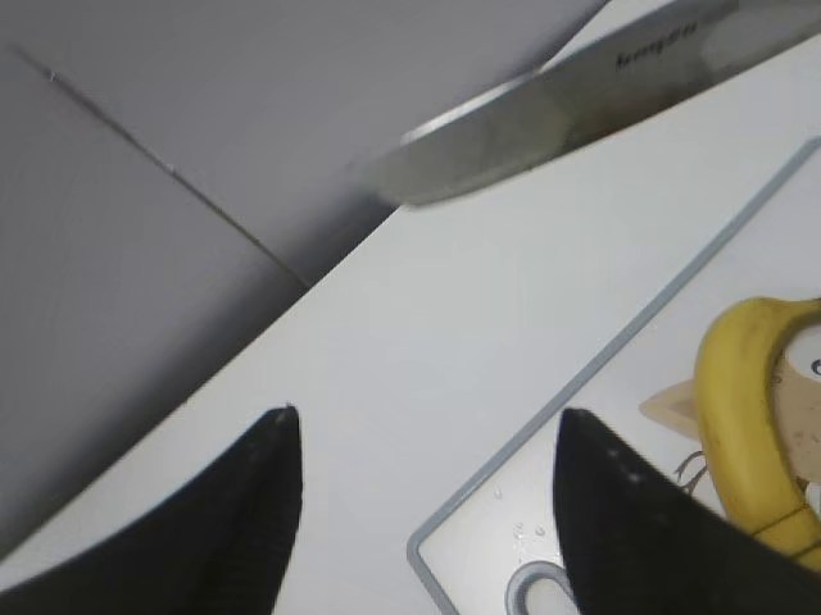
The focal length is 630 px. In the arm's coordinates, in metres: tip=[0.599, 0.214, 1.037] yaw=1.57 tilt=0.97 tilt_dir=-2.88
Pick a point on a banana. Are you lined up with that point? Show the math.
Banana: pixel (742, 345)
Spot straight below the gripper: (593, 607)
Gap right in the picture ≈ 0.096 m
Gap up in the picture ≈ 0.117 m
Picture right, in the arm's axes = (cos(yaw), sin(yaw)) = (cos(1.57), sin(1.57)) = (0.001, 1.000)
Picture up, in the arm's axes = (-sin(yaw), cos(yaw)) = (-1.000, 0.001)
Move = gap right * picture right + gap up * picture up = 0.096 * (0.001, 1.000) + 0.117 * (-1.000, 0.001) = (-0.117, 0.096) m
Target = tip + move = (0.599, 0.214) + (-0.117, 0.096) = (0.482, 0.310) m
Length of the move = sqrt((-0.117)^2 + 0.096^2) = 0.151 m
Lined up (within 0.02 m)? 0.151 >= 0.02, so no
